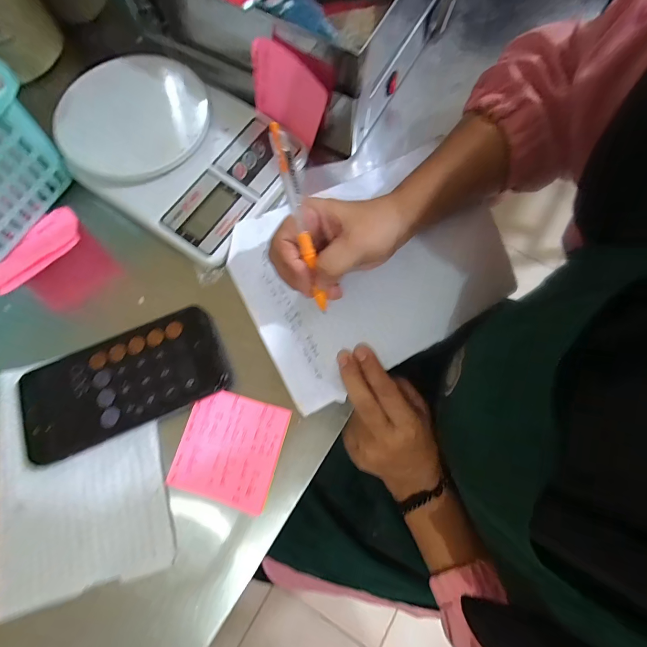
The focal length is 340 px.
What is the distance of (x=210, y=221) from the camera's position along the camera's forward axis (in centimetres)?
30.4

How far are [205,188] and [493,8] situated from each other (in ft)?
1.263

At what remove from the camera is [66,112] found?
30.3cm

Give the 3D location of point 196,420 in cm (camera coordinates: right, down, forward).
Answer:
(-10.2, 7.8, 27.0)

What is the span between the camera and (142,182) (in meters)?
0.298

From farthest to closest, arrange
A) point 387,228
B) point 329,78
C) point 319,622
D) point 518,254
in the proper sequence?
1. point 518,254
2. point 319,622
3. point 329,78
4. point 387,228

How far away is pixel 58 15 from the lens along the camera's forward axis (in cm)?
36.6

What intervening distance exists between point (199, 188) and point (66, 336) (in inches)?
8.12

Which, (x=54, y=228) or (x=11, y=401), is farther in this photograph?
(x=54, y=228)

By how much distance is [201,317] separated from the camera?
11.35 inches

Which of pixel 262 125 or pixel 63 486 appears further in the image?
pixel 262 125

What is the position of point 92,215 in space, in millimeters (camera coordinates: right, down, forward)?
(-237, -111, 347)

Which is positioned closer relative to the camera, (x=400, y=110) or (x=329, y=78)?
(x=329, y=78)

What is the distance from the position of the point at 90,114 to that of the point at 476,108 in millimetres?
337

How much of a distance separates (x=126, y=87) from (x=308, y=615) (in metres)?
1.122

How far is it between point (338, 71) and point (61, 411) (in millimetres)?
345

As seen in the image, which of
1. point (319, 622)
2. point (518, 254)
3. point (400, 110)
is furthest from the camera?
point (518, 254)

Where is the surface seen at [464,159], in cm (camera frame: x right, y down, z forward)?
(11.2, -13.0, 26.9)

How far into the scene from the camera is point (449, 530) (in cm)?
28.3

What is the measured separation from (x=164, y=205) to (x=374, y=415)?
0.832 feet

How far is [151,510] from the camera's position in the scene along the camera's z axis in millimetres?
257

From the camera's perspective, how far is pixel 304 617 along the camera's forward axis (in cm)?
86.3

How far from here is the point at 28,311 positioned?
320 mm
